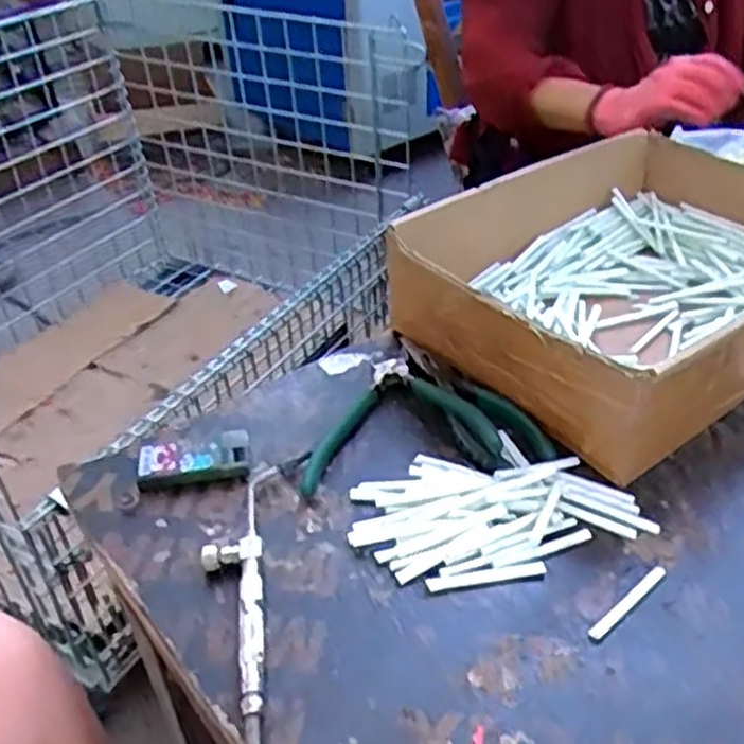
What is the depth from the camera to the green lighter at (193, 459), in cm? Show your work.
Edges: (137, 469), (249, 452)
Actual size across the line of sight ≈ 7.1 cm
Size in pixels = √((249 - 137)² + (469 - 452)²) = 113 px
Focal length ≈ 810 px
Distance from the camera = focal length × actual size / size in pixels = 810 × 7.1 / 113 = 50.9 cm
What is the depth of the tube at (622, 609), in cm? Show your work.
Edges: (663, 567), (591, 640)
Actual size across the line of sight ≈ 5.6 cm
Size in pixels = √((663 - 591)² + (640 - 567)²) = 103 px
Distance from the camera = focal length × actual size / size in pixels = 810 × 5.6 / 103 = 44.0 cm
